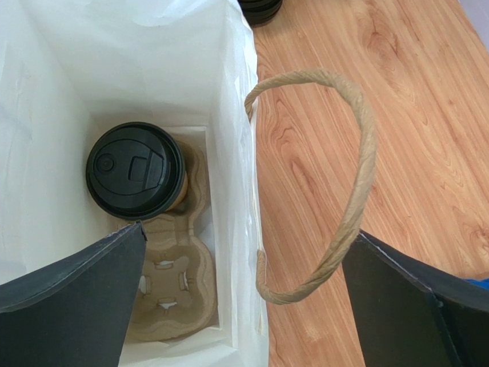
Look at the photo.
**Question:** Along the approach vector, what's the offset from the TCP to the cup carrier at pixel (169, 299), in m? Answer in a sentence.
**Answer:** Along the tool axis, the cup carrier at pixel (169, 299) sits beyond the tool tip by 0.085 meters.

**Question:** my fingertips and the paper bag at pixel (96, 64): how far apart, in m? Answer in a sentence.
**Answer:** The distance from the fingertips to the paper bag at pixel (96, 64) is 0.174 meters.

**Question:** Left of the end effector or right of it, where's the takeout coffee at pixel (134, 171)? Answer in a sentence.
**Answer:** In this image, the takeout coffee at pixel (134, 171) sits on the gripper's left.

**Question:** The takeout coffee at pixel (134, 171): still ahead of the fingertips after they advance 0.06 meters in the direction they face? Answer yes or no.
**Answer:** Yes.

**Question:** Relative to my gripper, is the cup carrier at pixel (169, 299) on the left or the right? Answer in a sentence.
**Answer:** For alignment with the cup carrier at pixel (169, 299), the direction of travel is left.

